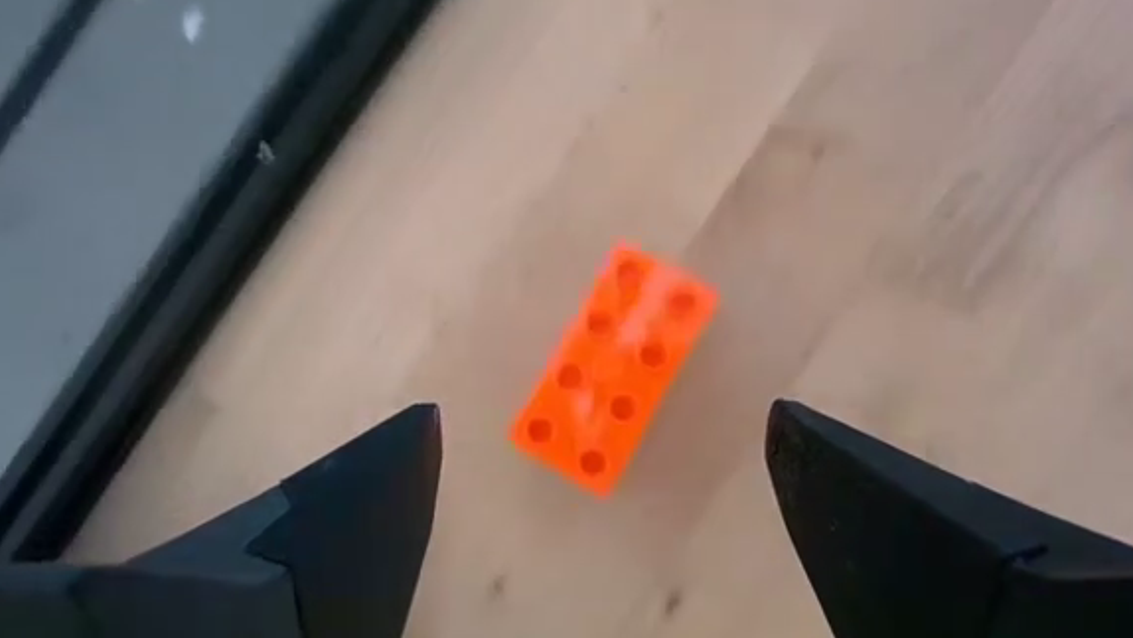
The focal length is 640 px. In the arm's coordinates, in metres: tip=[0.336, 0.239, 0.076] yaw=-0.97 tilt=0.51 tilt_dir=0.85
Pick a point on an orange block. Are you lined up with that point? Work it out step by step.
Orange block: at (616, 368)
Going straight down, the gripper lands at: (622, 433)
Offset right in the picture: about -0.002 m
Offset up in the picture: about 0.017 m
Picture right, in the arm's axes = (cos(yaw), sin(yaw)) = (cos(-0.97), sin(-0.97)) = (0.565, -0.825)
Picture up, in the arm's axes = (-sin(yaw), cos(yaw)) = (0.825, 0.565)
Move = offset right * picture right + offset up * picture up = -0.002 * (0.565, -0.825) + 0.017 * (0.825, 0.565) = (0.013, 0.011) m
Target = tip + move = (0.336, 0.239) + (0.013, 0.011) = (0.349, 0.250) m
Distance to move = sqrt(0.013^2 + 0.011^2) = 0.017 m
Lined up (within 0.02 m)? 0.017 < 0.02, so yes
